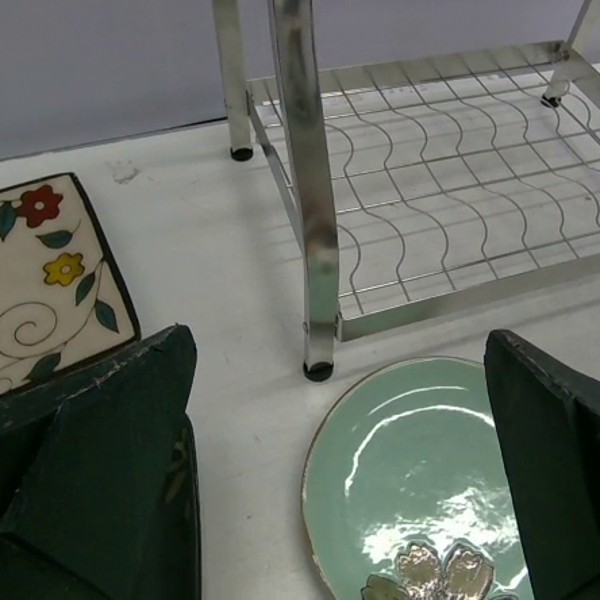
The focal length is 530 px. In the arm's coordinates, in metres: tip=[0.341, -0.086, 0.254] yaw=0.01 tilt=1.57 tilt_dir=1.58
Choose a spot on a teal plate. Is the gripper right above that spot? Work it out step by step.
Teal plate: pixel (410, 518)
Where the gripper would land: (317, 541)
Error right in the image ≈ 0.060 m
Error up in the image ≈ 0.016 m
Image right, in the arm's axes = (cos(yaw), sin(yaw)) = (cos(0.01), sin(0.01)) = (1.000, 0.010)
Image up, in the arm's axes = (-sin(yaw), cos(yaw)) = (-0.010, 1.000)
Move = error right × image right + error up × image up = 0.060 × (1.000, 0.010) + 0.016 × (-0.010, 1.000) = (0.060, 0.017) m
Target = tip + move = (0.341, -0.086) + (0.060, 0.017) = (0.401, -0.069) m
Length of the move = √(0.060² + 0.017²) = 0.062 m
Lined up (within 0.02 m)? 0.062 ≥ 0.02, so no
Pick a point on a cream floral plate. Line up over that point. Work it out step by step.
Cream floral plate: pixel (31, 299)
Where the gripper would land: (317, 541)
Error right in the image ≈ -0.237 m
Error up in the image ≈ 0.171 m
Image right, in the arm's axes = (cos(yaw), sin(yaw)) = (cos(0.01), sin(0.01)) = (1.000, 0.010)
Image up, in the arm's axes = (-sin(yaw), cos(yaw)) = (-0.010, 1.000)
Move = error right × image right + error up × image up = -0.237 × (1.000, 0.010) + 0.171 × (-0.010, 1.000) = (-0.239, 0.169) m
Target = tip + move = (0.341, -0.086) + (-0.239, 0.169) = (0.102, 0.083) m
Length of the move = √((-0.239)² + 0.169²) = 0.293 m
Lined up already (within 0.02 m)? 0.293 ≥ 0.02, so no
